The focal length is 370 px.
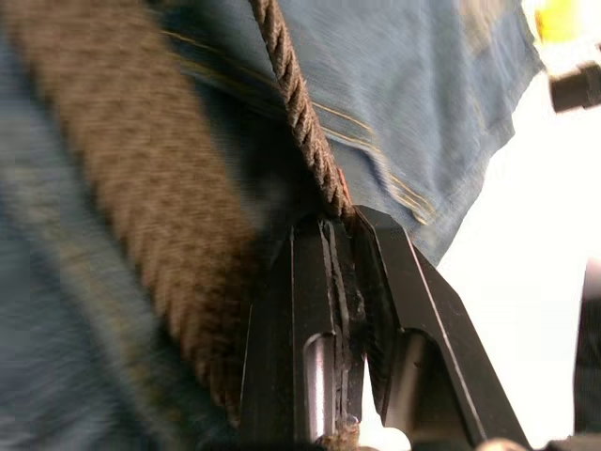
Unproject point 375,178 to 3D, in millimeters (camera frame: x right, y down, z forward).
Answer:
(26, -14, 127)

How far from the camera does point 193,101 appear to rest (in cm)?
8.4

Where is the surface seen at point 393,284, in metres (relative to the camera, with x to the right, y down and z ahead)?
(0.016, 0.011, 0.062)

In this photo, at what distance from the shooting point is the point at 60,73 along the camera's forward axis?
6.6 cm

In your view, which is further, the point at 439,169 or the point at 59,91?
the point at 439,169

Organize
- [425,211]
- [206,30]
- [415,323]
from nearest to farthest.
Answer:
[415,323]
[206,30]
[425,211]

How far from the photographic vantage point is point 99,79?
0.230 feet

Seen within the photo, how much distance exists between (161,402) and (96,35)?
7.2 cm

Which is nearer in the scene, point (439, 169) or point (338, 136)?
point (338, 136)

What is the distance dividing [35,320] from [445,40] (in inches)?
8.00

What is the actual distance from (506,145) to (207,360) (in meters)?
0.270

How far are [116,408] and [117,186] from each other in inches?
1.68

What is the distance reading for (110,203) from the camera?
0.069 m

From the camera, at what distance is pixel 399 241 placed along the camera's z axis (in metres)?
0.073

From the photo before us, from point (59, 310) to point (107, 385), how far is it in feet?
0.056

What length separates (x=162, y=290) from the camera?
7.1cm

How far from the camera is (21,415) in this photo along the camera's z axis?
6.4 cm

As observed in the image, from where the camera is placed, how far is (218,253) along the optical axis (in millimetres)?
81

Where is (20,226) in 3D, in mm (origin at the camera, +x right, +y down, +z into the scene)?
(-50, 1, 65)

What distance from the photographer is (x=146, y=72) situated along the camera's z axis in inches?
3.00

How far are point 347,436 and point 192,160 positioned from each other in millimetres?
64

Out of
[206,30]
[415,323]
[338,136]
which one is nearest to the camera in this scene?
[415,323]

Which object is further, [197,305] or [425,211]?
[425,211]
